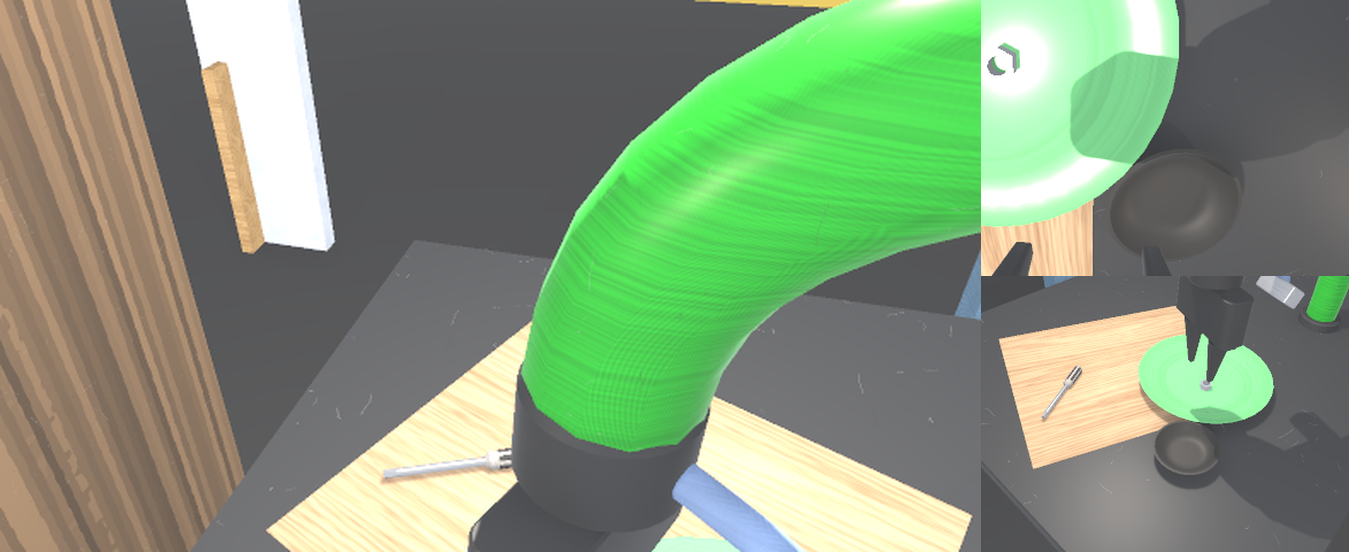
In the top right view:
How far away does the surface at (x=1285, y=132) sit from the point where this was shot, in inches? 9.6 in
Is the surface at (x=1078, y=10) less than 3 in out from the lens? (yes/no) No
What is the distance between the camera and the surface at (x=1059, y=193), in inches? 8.2 in
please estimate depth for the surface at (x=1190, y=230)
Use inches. 10.1 in
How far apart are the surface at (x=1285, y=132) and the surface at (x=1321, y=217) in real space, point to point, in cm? 11.1 cm
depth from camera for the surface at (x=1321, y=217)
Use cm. 29.2 cm
